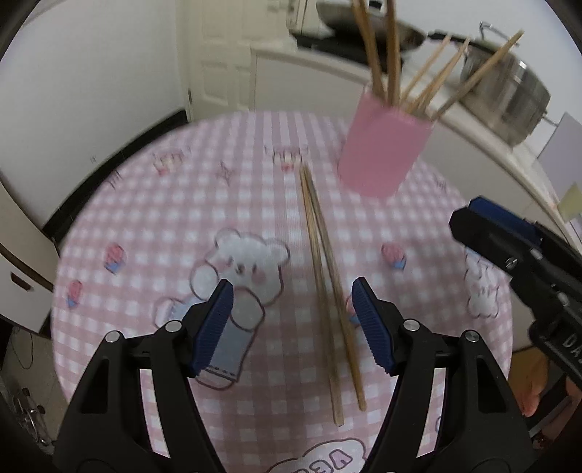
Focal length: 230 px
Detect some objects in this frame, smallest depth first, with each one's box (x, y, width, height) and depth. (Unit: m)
- wooden chopstick: [418, 38, 53, 77]; 0.151 m
- wooden chopstick: [300, 173, 44, 253]; 0.158 m
- wooden chopstick: [300, 165, 66, 246]; 0.161 m
- pink cup: [338, 92, 95, 106]; 0.186 m
- black stove: [292, 33, 95, 40]; 0.368 m

